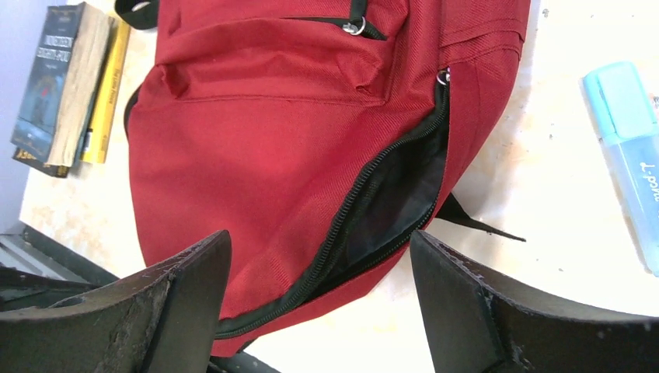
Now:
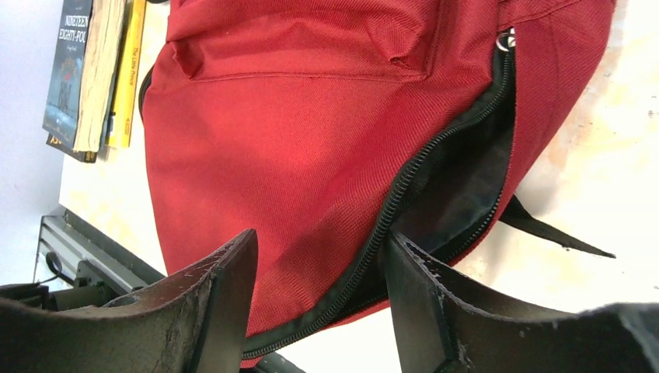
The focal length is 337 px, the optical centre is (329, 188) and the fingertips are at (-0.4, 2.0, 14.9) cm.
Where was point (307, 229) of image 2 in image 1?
[282, 226]
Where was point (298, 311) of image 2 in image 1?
[279, 293]
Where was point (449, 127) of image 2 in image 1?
[401, 139]
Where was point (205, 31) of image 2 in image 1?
[194, 58]
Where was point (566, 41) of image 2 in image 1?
[486, 79]
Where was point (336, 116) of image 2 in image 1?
[310, 133]
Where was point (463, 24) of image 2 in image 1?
[412, 62]
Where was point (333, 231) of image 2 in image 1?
[306, 227]
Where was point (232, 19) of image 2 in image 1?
[220, 49]
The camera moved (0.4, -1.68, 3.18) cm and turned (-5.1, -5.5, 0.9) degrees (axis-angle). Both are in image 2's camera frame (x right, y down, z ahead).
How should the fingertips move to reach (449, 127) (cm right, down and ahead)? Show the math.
Match in image 1: (401, 139)
Lens distortion: small
With the camera's turn undone = (401, 139) rotated by (5.1, 5.5, -0.9) degrees = (436, 105)
Shift in y = 105 − 127 = -22 px
Pixels from centre = 105 − 188 = -83 px
Depth = (focal length × move down − pixels from centre × move ahead) ÷ shift = (337 × (-1.68) − (-83) × 3.18) ÷ (-22) = (-566.16 − (-263.94)) ÷ (-22) = -302.22 ÷ (-22) = 13.7 cm
Right of the camera = (x − centre x) × depth ÷ focal length = (449 − 329) × 13.7 ÷ 337 = 4.9 cm
Down from the camera = (y − centre y) × depth ÷ focal length = (127 − 188) × 13.7 ÷ 337 = -2.5 cm
Offset = (right, down, depth) − fingertips = (4.9, -2.5, 13.7) − (-0.4, 2.0, 14.9) = (5.3, -4.5, -1.2) cm
If I closed now, would that point be between the fingertips? no
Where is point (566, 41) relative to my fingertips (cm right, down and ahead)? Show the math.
Match in image 1: (486, 79)
Lens distortion: small, but the parallax is too slight for a reliable depth
Depth ≈ 13.3 cm
Right of the camera ≈ 9.5 cm
Down from the camera ≈ -5.9 cm
Offset = (right, down, depth) − fingertips = (9.5, -5.9, 13.3) − (-0.4, 2.0, 14.9) = (9.9, -7.9, -1.6) cm
If I closed now, would that point be between the fingertips? no
